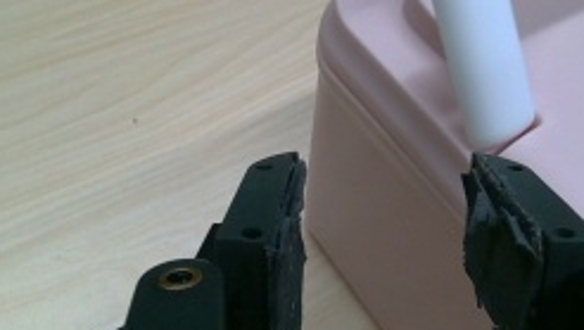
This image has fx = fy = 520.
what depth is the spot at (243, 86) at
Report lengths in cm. The z-distance from the camera to the spot at (243, 86) is 33 centimetres.
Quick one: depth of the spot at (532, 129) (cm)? From the look of it, the spot at (532, 129) is 14 centimetres from the camera.
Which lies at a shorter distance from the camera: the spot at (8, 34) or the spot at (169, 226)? Weighing the spot at (8, 34) against the spot at (169, 226) for camera distance, the nearer is the spot at (169, 226).
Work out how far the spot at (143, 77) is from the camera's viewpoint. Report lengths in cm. From where the picture was taken, the spot at (143, 77) is about 33 centimetres away.
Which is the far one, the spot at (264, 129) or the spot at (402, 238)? Of the spot at (264, 129) and the spot at (402, 238), the one with the larger depth is the spot at (264, 129).
